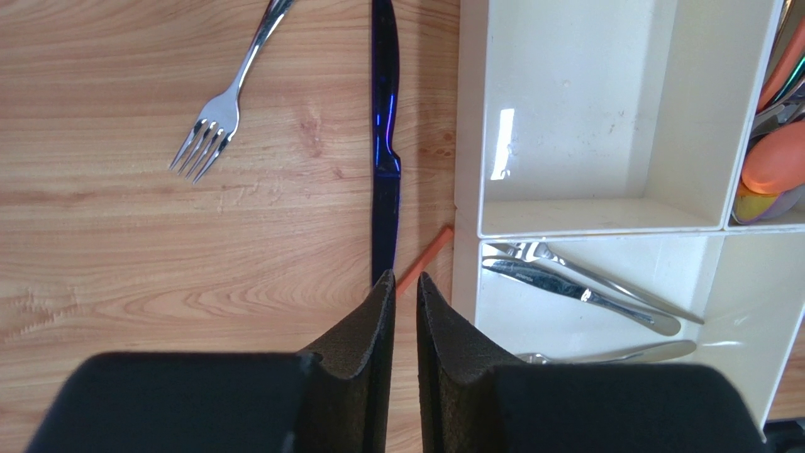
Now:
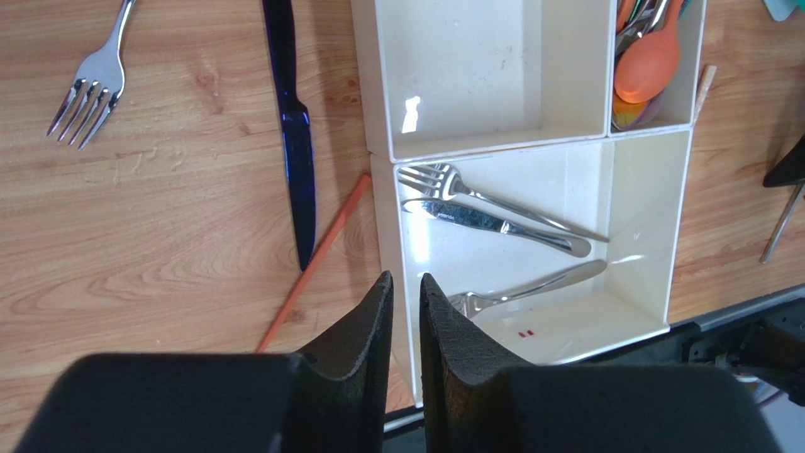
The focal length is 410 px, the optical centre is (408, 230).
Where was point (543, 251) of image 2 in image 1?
[624, 324]
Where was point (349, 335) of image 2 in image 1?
on the gripper
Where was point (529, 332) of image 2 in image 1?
hidden
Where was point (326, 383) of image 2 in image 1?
on the gripper
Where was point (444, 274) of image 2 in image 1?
[514, 331]
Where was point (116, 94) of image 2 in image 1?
[229, 133]
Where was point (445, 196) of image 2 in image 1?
[527, 258]
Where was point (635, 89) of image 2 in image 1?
[768, 180]
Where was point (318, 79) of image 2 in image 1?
[415, 131]
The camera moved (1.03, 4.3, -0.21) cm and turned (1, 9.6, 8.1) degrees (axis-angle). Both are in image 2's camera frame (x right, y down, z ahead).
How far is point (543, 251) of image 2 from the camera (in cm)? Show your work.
In image 1: (624, 324)
Lens distortion: small
Corrected for the turn = (624, 324) rotated by (-1, -9.6, -8.1) degrees = (554, 300)
Disparity in y = 300 - 251 = 49 px
Pixels from centre = 300 - 230 = 70 px
Depth = (focal length × move down - pixels from centre × move ahead) / disparity = (410 × 4.3 - 70 × (-0.21)) / 49 = (1763 - (-14.7)) / 49 = 1777.7 / 49 = 36.3 cm
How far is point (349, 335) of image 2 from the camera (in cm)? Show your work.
In image 1: it moves with the camera, so can't triangulate
Depth by eye ≈ 8.8 cm
